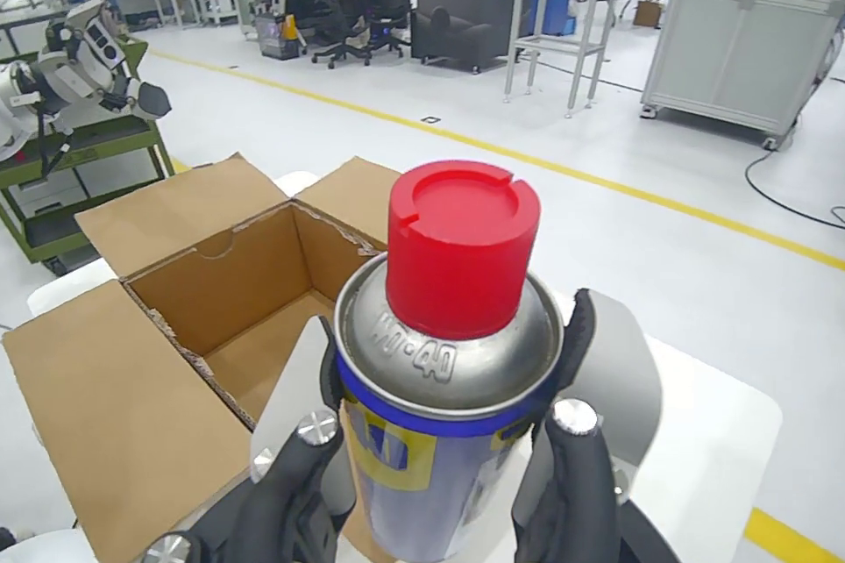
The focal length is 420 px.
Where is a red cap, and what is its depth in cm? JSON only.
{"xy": [463, 224], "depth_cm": 8.4}
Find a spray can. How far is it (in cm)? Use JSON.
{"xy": [447, 333], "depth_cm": 9.2}
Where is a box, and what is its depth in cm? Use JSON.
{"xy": [147, 381], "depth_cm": 34.2}
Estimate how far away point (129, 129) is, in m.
1.64
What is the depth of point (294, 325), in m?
0.60
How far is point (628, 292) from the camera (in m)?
1.62
